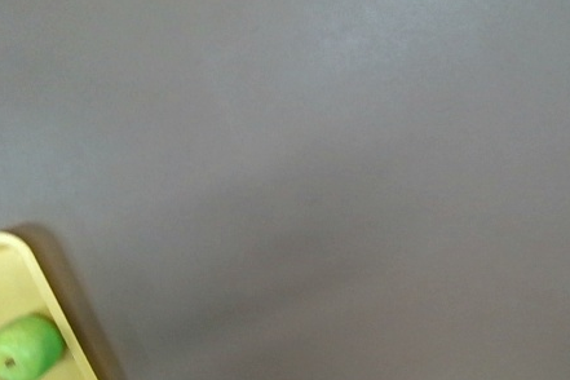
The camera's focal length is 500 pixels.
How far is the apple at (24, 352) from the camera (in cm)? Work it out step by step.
Actual size ≈ 7.3 cm
Edges: (5, 326), (42, 376)
Size in the image = √((42 - 5)² + (376 - 326)²) = 62 px
Depth = focal length · actual size / size in the image = 500 · 7.3 / 62 = 58.9 cm
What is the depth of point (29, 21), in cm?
54.4
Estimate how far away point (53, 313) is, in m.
0.610
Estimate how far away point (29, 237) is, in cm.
61.1
